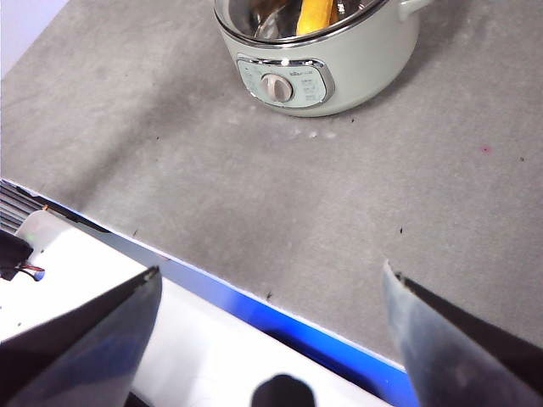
Q1. Seen from the wrist camera, should the robot steer its gripper right or left to retreat from the yellow corn at pixel 310,19?
A1. left

Q2. Reading the photo row by row from the top, which of the knob at pixel 277,88 or the yellow corn at pixel 310,19 would you reach first?
A2. the yellow corn

